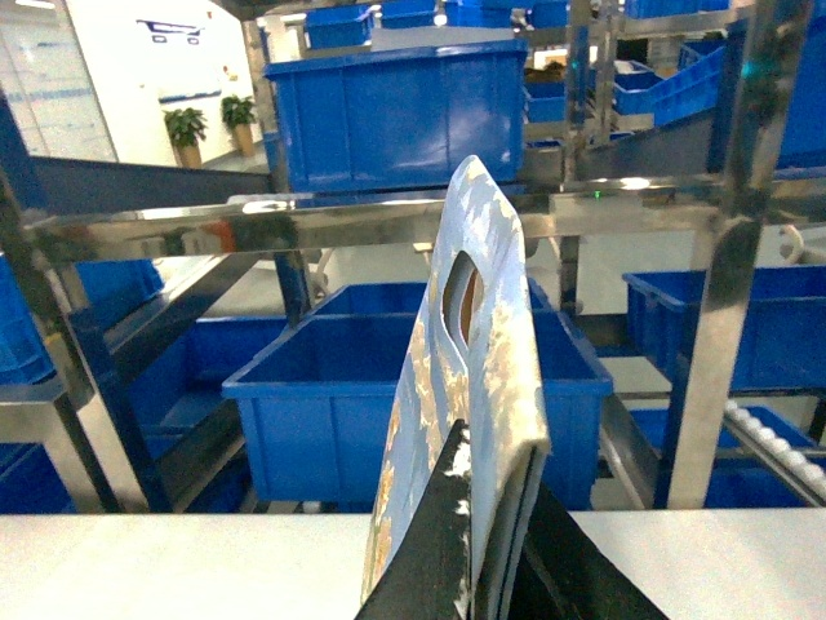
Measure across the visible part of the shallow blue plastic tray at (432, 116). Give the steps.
True size ~ 32.4 cm
Opposite edges: (280, 129), (521, 109)
Apparent size = sqrt((521 - 280)**2 + (129 - 109)**2) = 242 px
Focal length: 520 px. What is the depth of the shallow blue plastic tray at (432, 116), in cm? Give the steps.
Distance from the camera = focal length * true size / apparent size = 520 * 32.4 / 242 = 69.6 cm
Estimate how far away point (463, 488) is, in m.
0.076
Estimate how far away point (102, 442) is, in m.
0.598
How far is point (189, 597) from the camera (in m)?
0.514
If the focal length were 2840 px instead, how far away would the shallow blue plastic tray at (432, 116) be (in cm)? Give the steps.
Distance from the camera = focal length * true size / apparent size = 2840 * 32.4 / 242 = 380.2 cm
